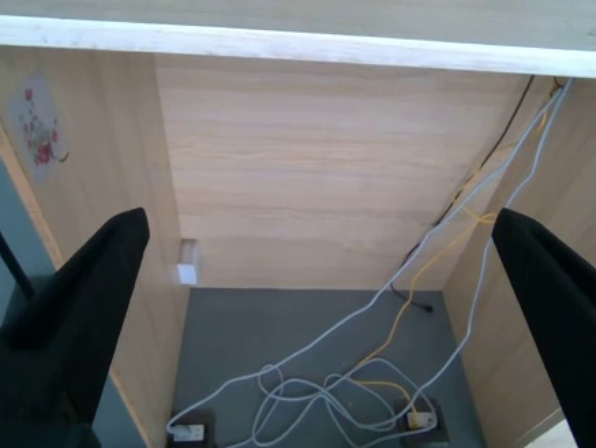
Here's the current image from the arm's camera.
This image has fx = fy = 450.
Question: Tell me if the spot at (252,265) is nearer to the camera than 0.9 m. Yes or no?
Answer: No.

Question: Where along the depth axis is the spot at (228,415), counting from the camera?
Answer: 1.08 m.

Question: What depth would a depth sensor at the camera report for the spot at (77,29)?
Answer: 0.23 m.

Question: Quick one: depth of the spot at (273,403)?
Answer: 1.11 m.

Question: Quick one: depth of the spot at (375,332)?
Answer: 1.25 m.

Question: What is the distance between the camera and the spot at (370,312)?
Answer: 1.29 m.

